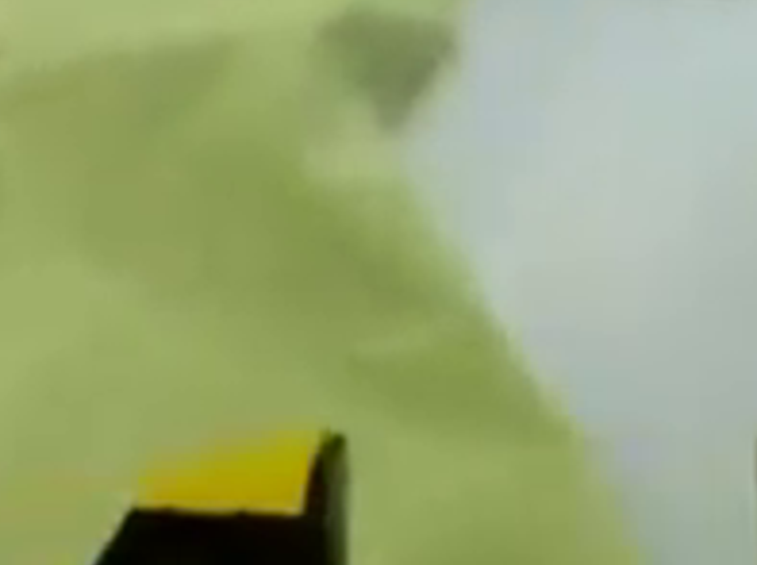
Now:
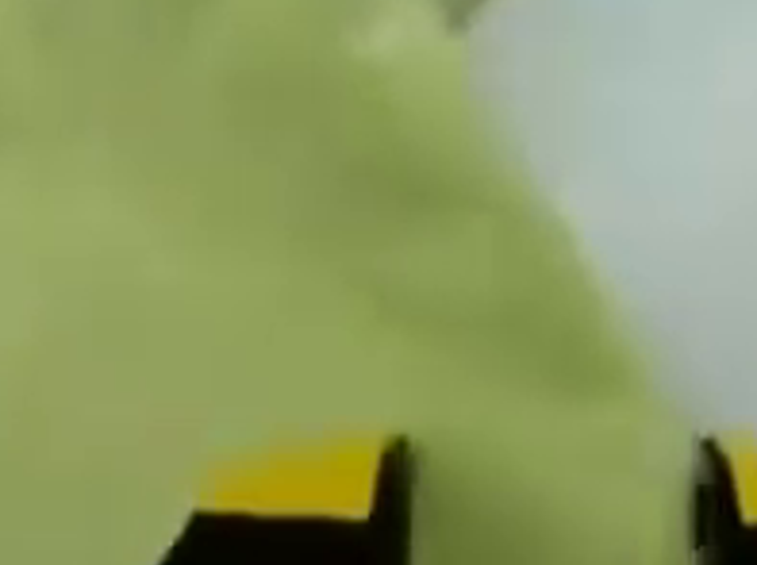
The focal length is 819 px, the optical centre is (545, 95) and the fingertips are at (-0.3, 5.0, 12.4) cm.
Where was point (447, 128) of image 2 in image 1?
[394, 232]
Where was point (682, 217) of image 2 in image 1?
[585, 305]
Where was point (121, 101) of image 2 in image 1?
[89, 195]
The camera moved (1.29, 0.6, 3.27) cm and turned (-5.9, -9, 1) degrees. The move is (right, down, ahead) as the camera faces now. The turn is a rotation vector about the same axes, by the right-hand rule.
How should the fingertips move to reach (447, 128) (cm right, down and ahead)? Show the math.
Match in image 1: (394, 232)
Lens distortion: small
With the camera's turn undone = (394, 232) rotated by (5.9, 9, -1) degrees = (527, 146)
Shift in x = 527 - 447 = 80 px
Pixels from centre = 527 - 545 = -18 px
Depth = (focal length * move right - pixels from centre * move ahead) / shift = (819 * 1.29 - (-18) * 3.27) / 80 = (1056.51 - (-58.86)) / 80 = 1115.37 / 80 = 13.9 cm
Right of the camera = (x - centre x) * depth / focal length = (447 - 545) * 13.9 / 819 = -1.7 cm
Down from the camera = (y - centre y) * depth / focal length = (128 - 95) * 13.9 / 819 = 0.6 cm
From the fingertips = (right, down, depth) - fingertips = (-1.7, 0.6, 13.9) - (-0.3, 5.0, 12.4) = (-1.4, -4.4, 1.5) cm
If I closed now, would that point be between the fingertips? no
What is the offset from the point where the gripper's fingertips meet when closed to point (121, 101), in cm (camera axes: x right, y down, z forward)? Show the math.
Match in image 1: (89, 195)
Lens distortion: too large to triangulate
Estimated depth ~ 17.7 cm
Right of the camera ~ -10.2 cm
Down from the camera ~ 0.1 cm
From the fingertips = (right, down, depth) - fingertips = (-10.2, 0.1, 17.7) - (-0.3, 5.0, 12.4) = (-9.9, -4.9, 5.3) cm
If I closed now, would that point be between the fingertips? no
